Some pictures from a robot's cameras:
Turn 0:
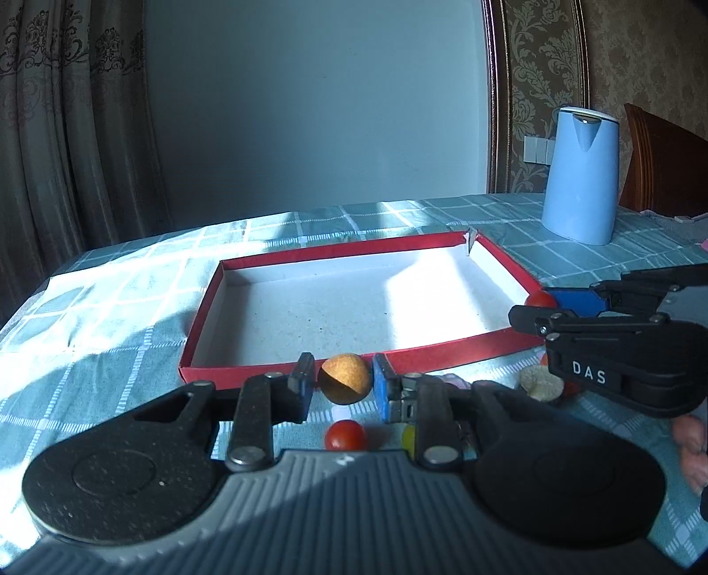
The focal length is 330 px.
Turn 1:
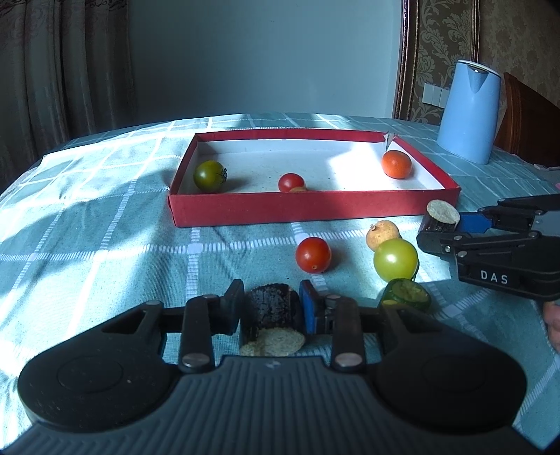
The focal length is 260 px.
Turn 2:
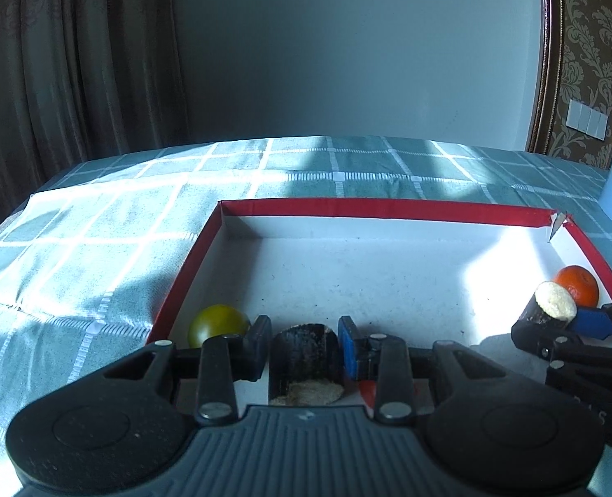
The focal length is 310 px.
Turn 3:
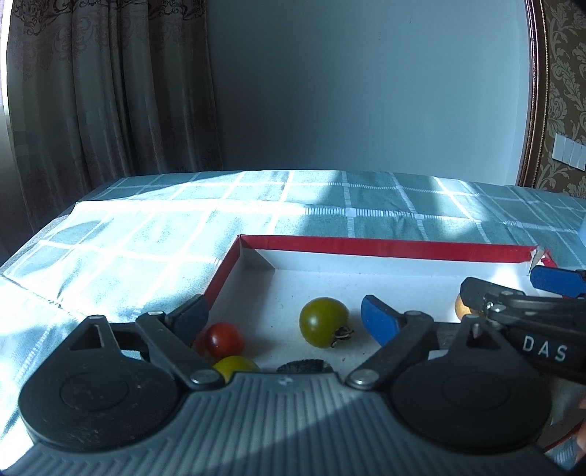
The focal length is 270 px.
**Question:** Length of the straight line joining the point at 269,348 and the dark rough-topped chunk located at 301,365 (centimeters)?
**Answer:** ~5.2 cm.

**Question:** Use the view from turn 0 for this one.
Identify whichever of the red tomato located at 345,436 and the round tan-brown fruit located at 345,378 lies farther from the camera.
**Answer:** The red tomato.

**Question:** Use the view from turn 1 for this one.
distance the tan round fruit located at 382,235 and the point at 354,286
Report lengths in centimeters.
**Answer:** ~4.7 cm.

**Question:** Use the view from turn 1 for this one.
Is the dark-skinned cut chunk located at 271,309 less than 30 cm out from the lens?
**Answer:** Yep.

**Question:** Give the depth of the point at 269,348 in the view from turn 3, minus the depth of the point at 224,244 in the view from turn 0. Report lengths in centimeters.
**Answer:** -31.8 cm.

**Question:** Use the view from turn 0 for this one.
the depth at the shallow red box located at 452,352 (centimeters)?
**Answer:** ~23.1 cm.

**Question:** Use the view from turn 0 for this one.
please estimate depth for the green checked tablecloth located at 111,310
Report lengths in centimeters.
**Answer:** ~34.2 cm.

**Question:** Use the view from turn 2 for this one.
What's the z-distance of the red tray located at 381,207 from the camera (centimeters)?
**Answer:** ~23.4 cm.

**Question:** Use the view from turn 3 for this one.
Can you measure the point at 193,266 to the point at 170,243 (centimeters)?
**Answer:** ~5.8 cm.

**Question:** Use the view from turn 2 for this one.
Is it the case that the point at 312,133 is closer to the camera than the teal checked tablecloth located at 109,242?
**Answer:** Nope.

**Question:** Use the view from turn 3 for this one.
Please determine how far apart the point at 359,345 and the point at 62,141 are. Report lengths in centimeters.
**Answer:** ~85.6 cm.

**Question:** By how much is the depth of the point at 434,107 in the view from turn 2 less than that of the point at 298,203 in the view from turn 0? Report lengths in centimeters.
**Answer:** 33.3 cm.

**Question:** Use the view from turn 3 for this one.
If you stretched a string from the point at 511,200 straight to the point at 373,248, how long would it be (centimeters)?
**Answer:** ~37.2 cm.

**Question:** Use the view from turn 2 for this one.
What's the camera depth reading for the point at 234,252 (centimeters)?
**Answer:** ~23.3 cm.

